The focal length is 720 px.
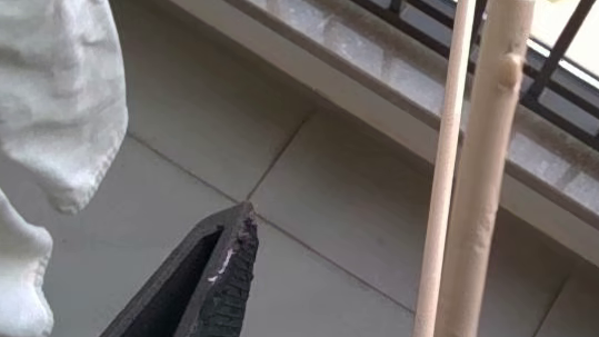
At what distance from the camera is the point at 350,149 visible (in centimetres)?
143.8

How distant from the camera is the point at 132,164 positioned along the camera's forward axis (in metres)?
1.456

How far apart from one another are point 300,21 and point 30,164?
541 millimetres

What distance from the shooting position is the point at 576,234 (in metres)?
1.223

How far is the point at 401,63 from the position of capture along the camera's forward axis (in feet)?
3.932

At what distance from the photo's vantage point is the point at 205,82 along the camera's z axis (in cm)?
150.1

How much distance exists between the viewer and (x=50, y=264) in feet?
4.606

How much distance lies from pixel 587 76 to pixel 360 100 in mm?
409

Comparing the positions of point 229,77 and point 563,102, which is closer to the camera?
point 563,102

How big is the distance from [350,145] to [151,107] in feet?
1.283

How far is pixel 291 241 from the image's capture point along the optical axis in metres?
1.387

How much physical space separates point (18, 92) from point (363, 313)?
77.7cm

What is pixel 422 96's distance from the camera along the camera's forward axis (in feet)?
3.865

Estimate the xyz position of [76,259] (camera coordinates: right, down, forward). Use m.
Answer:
(-0.406, 0.172, 1.403)

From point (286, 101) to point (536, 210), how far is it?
536mm

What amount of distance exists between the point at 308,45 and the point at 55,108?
1.706 feet

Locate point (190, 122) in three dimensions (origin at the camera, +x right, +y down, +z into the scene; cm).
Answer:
(-20.5, -8.4, 147.6)

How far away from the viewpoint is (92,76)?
0.862 m

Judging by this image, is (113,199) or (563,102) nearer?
(563,102)

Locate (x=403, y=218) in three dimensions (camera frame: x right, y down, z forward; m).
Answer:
(0.201, 0.096, 1.387)
